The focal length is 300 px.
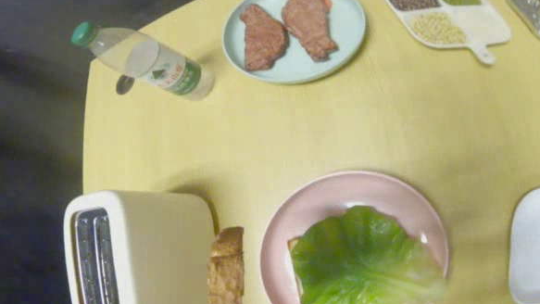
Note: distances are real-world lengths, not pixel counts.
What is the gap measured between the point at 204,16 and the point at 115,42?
267 millimetres

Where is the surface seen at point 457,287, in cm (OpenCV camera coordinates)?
(22.0, 15.7, 26.3)

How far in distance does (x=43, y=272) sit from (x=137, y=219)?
1.895 ft

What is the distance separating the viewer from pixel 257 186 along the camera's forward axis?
1.274 ft

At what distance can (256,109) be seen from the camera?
417 mm

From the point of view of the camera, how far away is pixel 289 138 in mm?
388

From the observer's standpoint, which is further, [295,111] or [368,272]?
[295,111]

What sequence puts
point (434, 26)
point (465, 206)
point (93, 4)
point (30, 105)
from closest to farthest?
point (465, 206) → point (434, 26) → point (93, 4) → point (30, 105)

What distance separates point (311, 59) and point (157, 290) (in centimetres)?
36.8

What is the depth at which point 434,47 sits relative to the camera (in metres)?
0.34

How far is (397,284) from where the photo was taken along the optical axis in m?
0.27

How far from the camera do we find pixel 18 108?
563 millimetres

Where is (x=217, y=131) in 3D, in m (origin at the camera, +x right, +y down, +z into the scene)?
(-0.075, -0.036, 0.434)

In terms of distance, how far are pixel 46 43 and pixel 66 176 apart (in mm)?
419

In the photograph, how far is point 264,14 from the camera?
42.7 cm

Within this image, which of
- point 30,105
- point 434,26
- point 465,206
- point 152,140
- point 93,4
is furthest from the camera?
point 30,105

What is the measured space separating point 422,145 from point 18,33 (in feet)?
2.84

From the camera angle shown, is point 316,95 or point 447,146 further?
point 316,95

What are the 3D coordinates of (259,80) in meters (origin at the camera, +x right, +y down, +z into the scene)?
(-0.011, -0.110, 0.396)

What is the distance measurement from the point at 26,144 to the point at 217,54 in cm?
53.3

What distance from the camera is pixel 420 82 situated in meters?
0.34

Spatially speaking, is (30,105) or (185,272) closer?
(185,272)

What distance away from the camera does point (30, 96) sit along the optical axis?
594 millimetres
